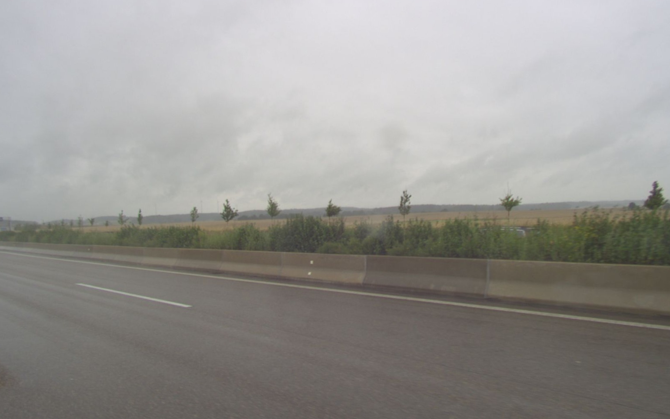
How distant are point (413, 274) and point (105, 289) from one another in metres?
8.21

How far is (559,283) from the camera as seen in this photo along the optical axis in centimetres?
865

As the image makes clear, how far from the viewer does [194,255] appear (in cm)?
1793

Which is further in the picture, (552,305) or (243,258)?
(243,258)

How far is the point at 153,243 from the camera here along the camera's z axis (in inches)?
832

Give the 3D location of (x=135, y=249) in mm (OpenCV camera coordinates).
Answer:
(-10136, 2016, 22060)

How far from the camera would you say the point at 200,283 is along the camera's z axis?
1337 centimetres

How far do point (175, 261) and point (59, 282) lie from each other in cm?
546

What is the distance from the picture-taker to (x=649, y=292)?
7.67 meters

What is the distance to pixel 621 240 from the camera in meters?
8.45

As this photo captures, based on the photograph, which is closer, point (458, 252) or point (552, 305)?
point (552, 305)

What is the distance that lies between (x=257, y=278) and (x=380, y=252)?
4.80m

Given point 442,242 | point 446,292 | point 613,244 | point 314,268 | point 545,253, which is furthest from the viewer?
point 314,268

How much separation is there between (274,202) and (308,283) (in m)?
42.8

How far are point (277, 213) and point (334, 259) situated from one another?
140ft

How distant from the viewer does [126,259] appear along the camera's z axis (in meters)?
22.6

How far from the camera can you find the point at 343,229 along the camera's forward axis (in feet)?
45.6

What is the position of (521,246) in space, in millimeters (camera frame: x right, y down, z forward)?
(4145, 810, 9620)

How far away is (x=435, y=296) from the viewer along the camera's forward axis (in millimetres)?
10151

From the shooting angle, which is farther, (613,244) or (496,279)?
(496,279)

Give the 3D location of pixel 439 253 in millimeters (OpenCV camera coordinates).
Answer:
(2615, 1059, 10848)

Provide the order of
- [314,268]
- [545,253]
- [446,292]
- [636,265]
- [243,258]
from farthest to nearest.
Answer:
1. [243,258]
2. [314,268]
3. [446,292]
4. [545,253]
5. [636,265]

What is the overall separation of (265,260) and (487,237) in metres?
7.68
